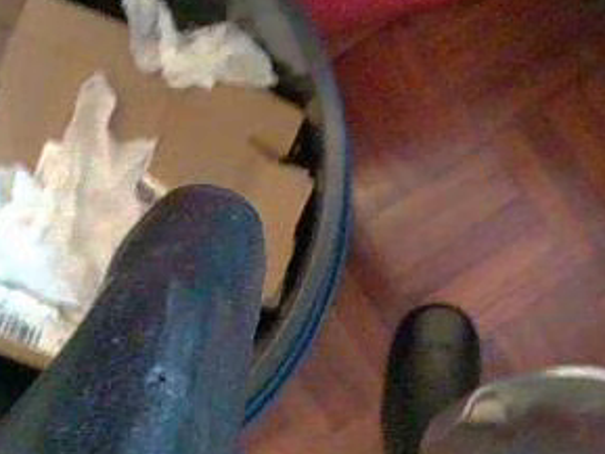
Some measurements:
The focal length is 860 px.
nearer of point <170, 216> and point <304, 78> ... point <170, 216>
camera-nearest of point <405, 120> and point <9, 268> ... point <9, 268>
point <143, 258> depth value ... 8 centimetres
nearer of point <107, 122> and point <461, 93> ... point <107, 122>
